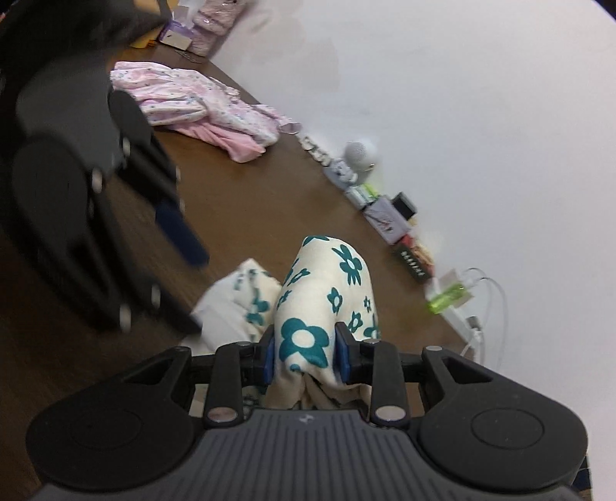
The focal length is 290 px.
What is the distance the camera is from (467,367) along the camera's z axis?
75 millimetres

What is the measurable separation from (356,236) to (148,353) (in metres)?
0.438

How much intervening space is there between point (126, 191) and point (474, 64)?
2.505 ft

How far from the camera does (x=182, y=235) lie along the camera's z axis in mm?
186

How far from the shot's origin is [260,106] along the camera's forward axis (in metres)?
0.524

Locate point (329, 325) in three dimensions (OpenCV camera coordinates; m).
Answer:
(0.009, 0.029, 0.130)

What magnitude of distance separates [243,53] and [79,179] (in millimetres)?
888

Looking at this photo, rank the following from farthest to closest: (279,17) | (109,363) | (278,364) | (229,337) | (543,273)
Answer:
(279,17), (543,273), (229,337), (109,363), (278,364)

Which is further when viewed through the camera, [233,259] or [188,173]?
[188,173]

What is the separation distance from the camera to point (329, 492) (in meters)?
0.036

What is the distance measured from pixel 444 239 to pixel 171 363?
710 mm

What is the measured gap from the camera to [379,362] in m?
0.084

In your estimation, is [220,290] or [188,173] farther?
[188,173]

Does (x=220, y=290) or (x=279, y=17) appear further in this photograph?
(x=279, y=17)

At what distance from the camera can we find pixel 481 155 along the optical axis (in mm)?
571

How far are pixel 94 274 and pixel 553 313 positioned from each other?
2.988 ft

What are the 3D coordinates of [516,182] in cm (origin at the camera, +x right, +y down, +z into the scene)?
(49.7, -19.0, 55.0)

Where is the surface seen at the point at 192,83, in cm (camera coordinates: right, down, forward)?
(-18.8, -28.5, 37.3)

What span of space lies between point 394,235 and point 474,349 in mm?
358

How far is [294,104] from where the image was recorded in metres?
0.716

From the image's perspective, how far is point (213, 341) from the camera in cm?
18.9

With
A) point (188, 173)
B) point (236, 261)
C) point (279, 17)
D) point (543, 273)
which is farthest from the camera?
point (279, 17)

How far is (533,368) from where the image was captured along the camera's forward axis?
2.085ft
